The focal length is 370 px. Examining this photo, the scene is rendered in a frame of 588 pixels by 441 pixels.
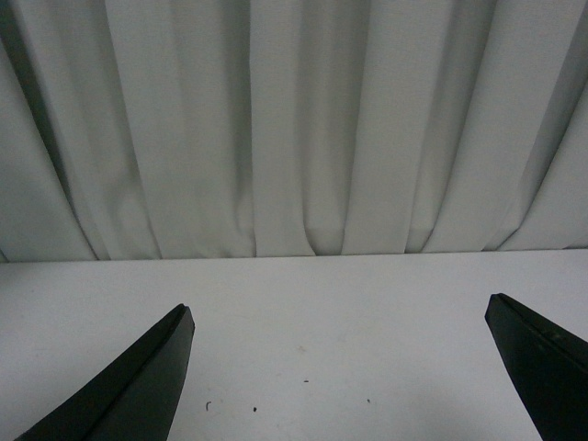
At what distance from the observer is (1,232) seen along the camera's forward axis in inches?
20.53

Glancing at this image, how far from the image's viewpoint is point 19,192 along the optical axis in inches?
18.83

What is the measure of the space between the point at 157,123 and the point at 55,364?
29.1cm

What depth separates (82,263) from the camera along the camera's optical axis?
21.95 inches

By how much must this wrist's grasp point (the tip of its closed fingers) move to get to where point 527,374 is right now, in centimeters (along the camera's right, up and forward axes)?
(4.5, -1.2, -1.8)

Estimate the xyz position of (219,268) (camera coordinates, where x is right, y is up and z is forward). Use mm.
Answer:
(-112, -65, 544)

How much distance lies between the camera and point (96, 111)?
0.42 metres

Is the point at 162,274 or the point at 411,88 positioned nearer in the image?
the point at 411,88

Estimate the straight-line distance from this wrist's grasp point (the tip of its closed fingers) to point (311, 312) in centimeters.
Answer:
37.6

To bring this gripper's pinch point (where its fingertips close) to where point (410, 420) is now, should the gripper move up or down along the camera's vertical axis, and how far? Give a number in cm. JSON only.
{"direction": "down", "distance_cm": 16.0}

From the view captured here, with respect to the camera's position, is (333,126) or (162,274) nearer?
(333,126)

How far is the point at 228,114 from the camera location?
1.381ft

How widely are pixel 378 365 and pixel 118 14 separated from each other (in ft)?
1.45

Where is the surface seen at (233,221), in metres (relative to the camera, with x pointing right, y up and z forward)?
(-0.085, 0.004, 0.518)

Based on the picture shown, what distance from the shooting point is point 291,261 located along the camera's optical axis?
0.56 m

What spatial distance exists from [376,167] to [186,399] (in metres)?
0.33

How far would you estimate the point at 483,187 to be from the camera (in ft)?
1.55

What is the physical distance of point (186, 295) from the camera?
1.622 feet

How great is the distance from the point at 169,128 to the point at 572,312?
0.55 metres

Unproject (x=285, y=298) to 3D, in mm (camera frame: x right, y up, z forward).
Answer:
(-12, -98, 489)

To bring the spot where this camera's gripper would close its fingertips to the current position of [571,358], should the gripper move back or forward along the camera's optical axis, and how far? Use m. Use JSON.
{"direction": "back", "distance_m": 0.030}

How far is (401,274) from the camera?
529 mm

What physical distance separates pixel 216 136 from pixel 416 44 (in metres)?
0.24

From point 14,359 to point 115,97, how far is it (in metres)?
0.32

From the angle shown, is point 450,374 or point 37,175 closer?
point 450,374
